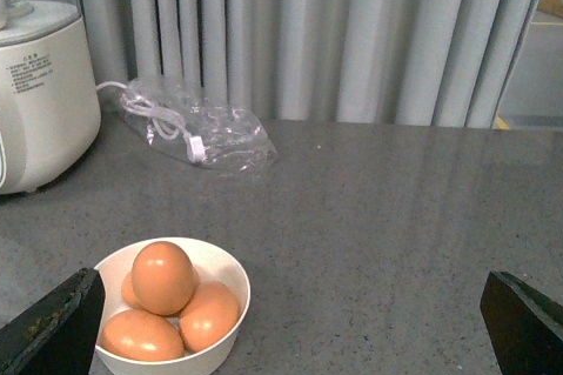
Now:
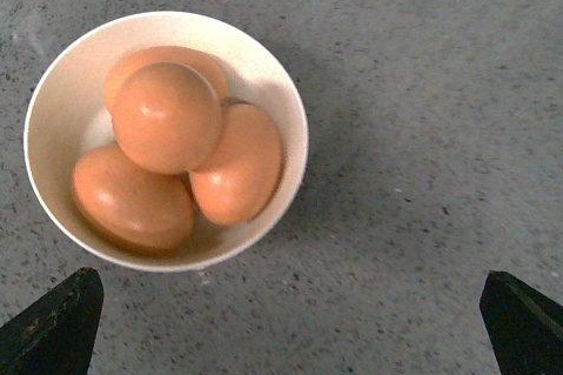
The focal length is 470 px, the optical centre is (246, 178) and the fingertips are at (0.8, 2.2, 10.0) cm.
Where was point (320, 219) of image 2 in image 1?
[276, 355]
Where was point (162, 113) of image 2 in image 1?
[160, 261]
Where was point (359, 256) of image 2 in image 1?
out of view
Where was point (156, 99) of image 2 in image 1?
[156, 255]
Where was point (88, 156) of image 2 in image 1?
[114, 315]
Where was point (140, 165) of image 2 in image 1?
[147, 307]
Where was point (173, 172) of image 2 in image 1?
[167, 306]
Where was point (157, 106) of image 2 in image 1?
[157, 258]
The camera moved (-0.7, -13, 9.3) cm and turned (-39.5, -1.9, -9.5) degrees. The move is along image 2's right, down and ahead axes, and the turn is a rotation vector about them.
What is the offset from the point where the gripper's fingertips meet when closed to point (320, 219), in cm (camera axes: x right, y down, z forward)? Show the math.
Same point in image 1: (276, 355)
Lens distortion: small
Without the rotation = (276, 355) rotated by (39.5, 1.9, 9.5) degrees = (290, 23)
Parallax in y = 23 - 219 = -196 px
Pixels from centre = 23 - 178 = -155 px
Depth = (focal length · move down - pixels from centre · move ahead) / parallax = (470 · (-13) - (-155) · 9.3) / (-196) = (-6110 - (-1441.5)) / (-196) = -4668.5 / (-196) = 23.8 cm
Right of the camera = (x - centre x) · depth / focal length = (320 - 246) · 23.8 / 470 = 3.7 cm
Down from the camera = (y - centre y) · depth / focal length = (219 - 178) · 23.8 / 470 = 2.1 cm
From the fingertips = (right, down, depth) - fingertips = (3.7, 2.1, 23.8) - (0.8, 2.2, 10.0) = (2.9, -0.1, 13.8) cm
Would the fingertips close on that exact spot? no
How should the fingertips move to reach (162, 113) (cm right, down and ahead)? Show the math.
Same point in image 1: (160, 261)
Lens distortion: small
Without the rotation = (160, 261) rotated by (39.5, 1.9, 9.5) degrees = (182, -103)
Parallax in y = -103 - 113 = -216 px
Pixels from centre = -103 - 178 = -281 px
Depth = (focal length · move down - pixels from centre · move ahead) / parallax = (470 · (-13) - (-281) · 9.3) / (-216) = (-6110 - (-2613.3)) / (-216) = -3496.7 / (-216) = 16.2 cm
Right of the camera = (x - centre x) · depth / focal length = (162 - 246) · 16.2 / 470 = -2.9 cm
Down from the camera = (y - centre y) · depth / focal length = (113 - 178) · 16.2 / 470 = -2.2 cm
From the fingertips = (right, down, depth) - fingertips = (-2.9, -2.2, 16.2) - (0.8, 2.2, 10.0) = (-3.7, -4.4, 6.2) cm
Would the fingertips close on that exact spot? no
